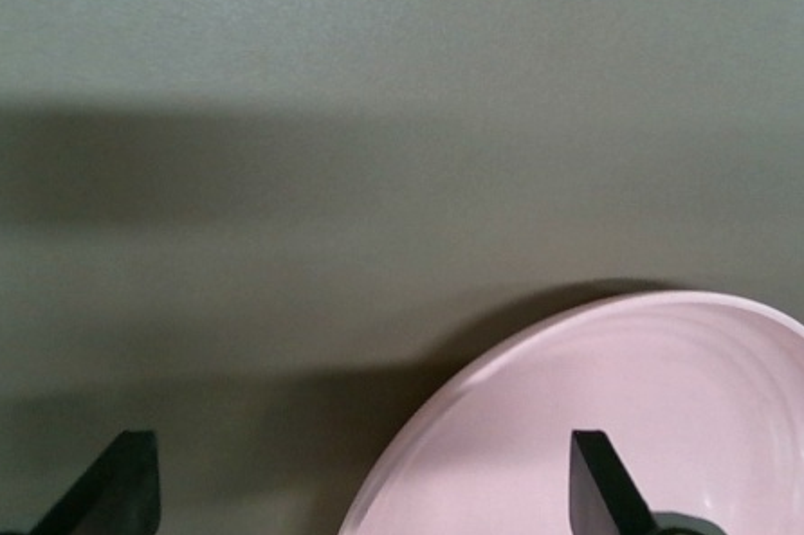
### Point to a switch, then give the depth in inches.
not in view

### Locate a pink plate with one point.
(675, 445)

